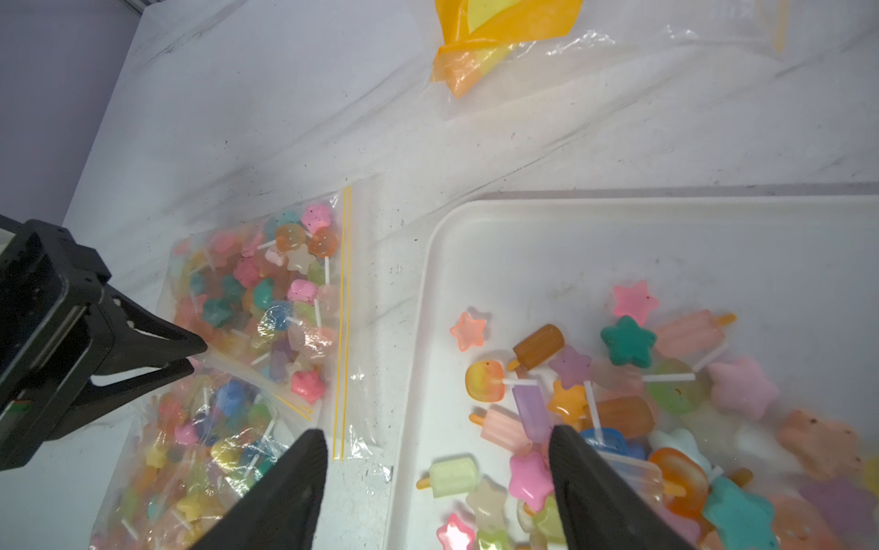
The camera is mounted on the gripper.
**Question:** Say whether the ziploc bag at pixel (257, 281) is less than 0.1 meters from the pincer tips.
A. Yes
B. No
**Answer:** B.

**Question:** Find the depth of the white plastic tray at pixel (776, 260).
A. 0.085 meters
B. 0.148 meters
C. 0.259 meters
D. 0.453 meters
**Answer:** B.

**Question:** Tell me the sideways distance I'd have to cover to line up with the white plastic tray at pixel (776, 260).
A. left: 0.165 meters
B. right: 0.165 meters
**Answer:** B.

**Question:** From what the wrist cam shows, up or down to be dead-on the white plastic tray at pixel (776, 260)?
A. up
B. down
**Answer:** A.

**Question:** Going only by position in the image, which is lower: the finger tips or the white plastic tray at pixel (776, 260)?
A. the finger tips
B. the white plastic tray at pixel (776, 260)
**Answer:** A.

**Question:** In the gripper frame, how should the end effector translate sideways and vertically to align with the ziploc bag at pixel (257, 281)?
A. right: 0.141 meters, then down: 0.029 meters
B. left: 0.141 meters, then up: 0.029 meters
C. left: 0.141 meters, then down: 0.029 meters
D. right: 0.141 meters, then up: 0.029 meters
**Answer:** C.

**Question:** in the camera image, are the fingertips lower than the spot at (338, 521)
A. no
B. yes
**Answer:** A.

